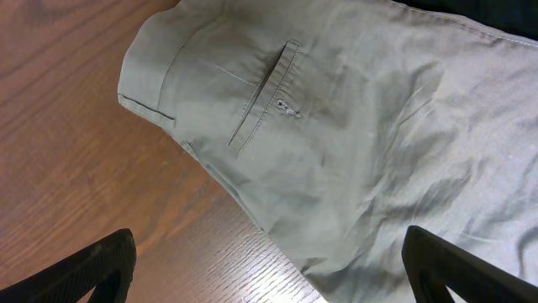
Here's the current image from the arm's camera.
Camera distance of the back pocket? It's roughly 21.6 centimeters from the lens.
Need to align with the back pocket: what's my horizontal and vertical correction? Move the gripper 0.2 centimeters right and 2.9 centimeters up.
